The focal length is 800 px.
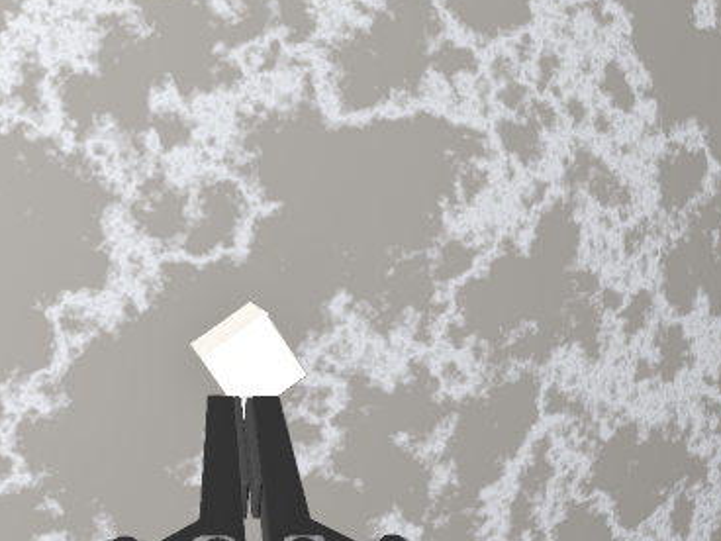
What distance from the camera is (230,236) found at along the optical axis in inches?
10.26

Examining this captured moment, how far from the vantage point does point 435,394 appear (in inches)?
11.59

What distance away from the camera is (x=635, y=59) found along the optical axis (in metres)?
0.313

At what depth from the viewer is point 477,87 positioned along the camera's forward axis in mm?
287

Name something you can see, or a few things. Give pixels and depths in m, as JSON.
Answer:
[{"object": "block", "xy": [249, 355], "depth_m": 0.242}]
